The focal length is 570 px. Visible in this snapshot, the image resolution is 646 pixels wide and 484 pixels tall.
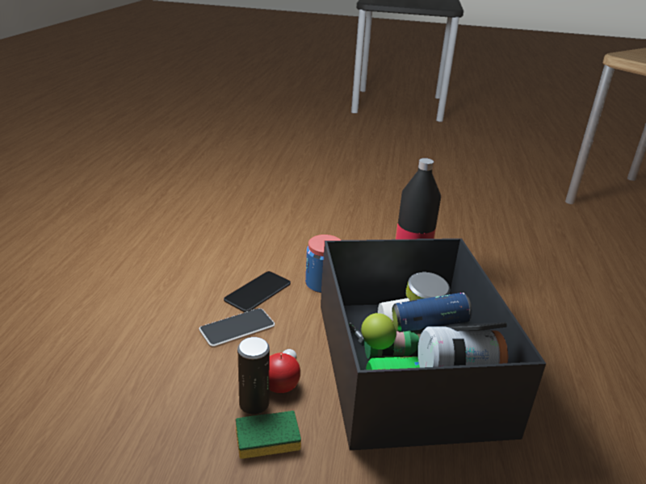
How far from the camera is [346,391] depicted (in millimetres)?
964

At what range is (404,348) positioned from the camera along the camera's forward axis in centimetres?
111.2

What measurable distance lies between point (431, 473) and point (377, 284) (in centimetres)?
45.3

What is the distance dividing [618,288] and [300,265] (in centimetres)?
78.7

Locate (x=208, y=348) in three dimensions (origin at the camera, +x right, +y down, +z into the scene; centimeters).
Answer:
(-22.7, 21.3, 114.1)

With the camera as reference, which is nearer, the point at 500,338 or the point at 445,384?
the point at 445,384

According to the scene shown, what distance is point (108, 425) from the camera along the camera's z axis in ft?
3.153

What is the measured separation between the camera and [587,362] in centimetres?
116.5

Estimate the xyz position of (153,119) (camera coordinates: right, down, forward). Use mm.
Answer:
(-695, -500, 2346)

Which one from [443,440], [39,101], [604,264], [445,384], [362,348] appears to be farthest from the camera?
[39,101]

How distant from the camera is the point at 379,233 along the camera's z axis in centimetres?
159.7

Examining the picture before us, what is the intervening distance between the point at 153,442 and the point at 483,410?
0.541 metres

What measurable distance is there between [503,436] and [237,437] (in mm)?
445

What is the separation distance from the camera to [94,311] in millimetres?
1226

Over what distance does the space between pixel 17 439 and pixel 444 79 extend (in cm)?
208.2

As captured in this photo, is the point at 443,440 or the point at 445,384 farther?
the point at 443,440

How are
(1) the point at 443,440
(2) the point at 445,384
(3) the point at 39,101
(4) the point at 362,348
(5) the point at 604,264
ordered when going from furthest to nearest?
(3) the point at 39,101
(5) the point at 604,264
(4) the point at 362,348
(1) the point at 443,440
(2) the point at 445,384

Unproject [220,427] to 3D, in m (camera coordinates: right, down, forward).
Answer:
(-0.173, 0.314, 0.969)

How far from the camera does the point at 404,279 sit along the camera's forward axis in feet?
4.170

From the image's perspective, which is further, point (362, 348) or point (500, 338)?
point (362, 348)

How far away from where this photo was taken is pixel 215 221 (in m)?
1.609

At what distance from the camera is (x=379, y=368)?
39.03 inches

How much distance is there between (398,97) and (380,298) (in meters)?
1.782
